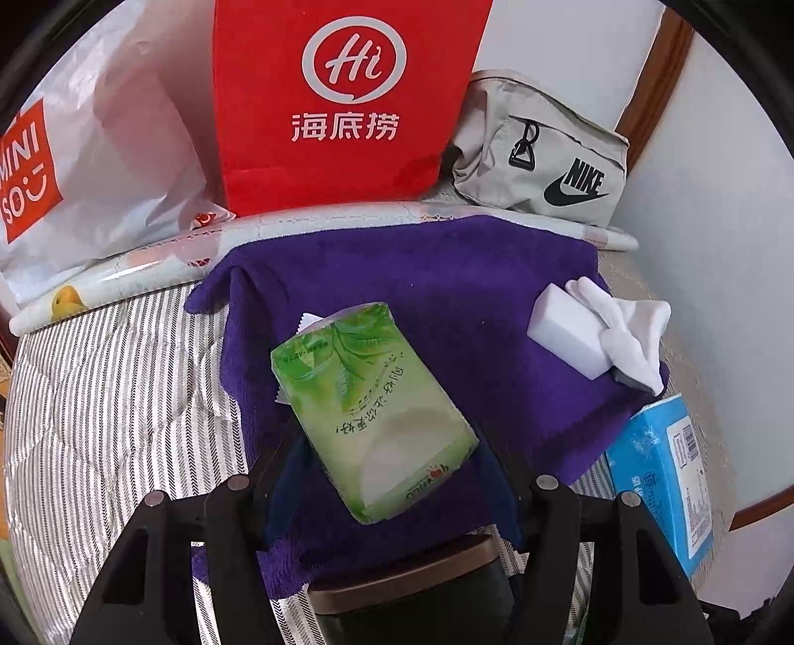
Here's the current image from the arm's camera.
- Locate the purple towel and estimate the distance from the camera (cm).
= x=447, y=278, 25 cm
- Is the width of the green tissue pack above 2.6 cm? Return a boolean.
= true
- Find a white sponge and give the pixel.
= x=566, y=333
